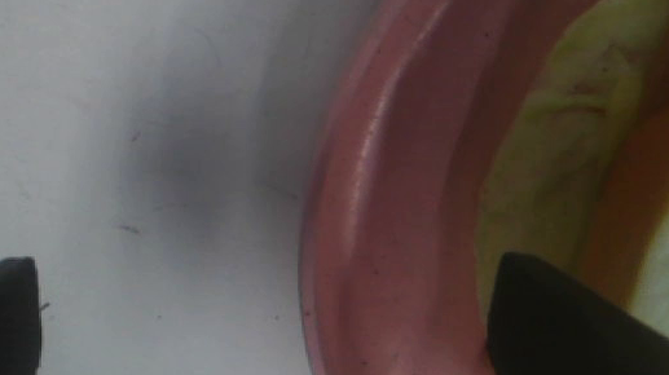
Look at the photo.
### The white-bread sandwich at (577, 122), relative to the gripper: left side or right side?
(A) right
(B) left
(A)

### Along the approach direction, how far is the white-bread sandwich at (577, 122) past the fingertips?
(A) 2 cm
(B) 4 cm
(B)

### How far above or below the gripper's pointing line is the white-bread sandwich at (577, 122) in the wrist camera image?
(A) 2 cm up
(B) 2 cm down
(A)

